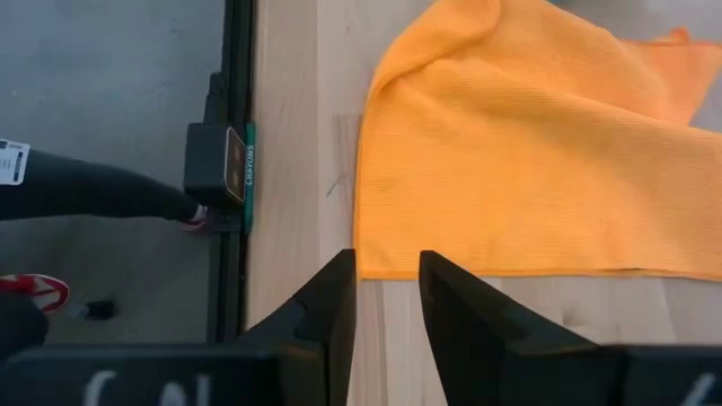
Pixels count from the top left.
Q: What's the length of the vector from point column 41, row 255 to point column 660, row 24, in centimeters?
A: 136.5 centimeters
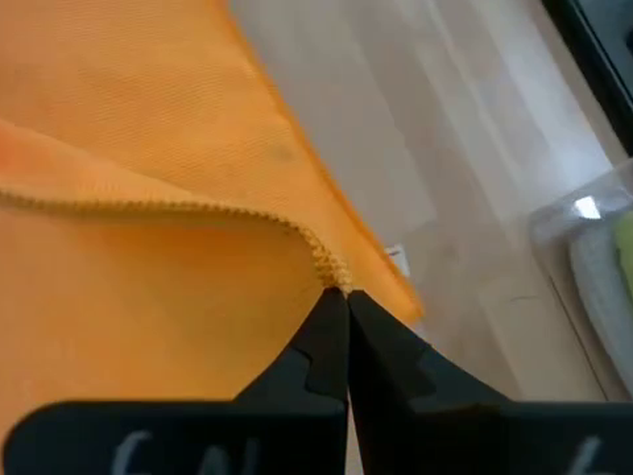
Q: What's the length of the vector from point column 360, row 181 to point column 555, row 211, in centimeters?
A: 17.1 centimeters
